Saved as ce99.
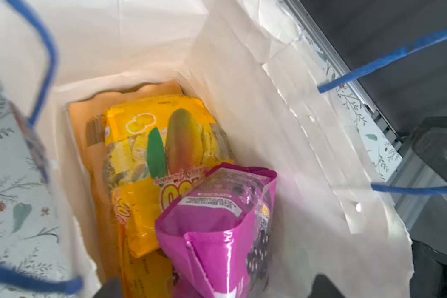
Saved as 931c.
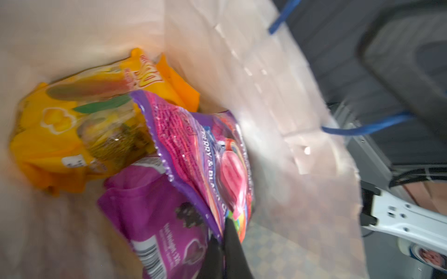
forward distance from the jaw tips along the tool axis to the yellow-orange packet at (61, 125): 7.3 centimetres
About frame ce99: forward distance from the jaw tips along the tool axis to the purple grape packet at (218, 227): 8.9 centimetres
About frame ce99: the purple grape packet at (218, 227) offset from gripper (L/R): 0.3 centimetres right
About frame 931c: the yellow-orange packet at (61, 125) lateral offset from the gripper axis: 14.7 centimetres left
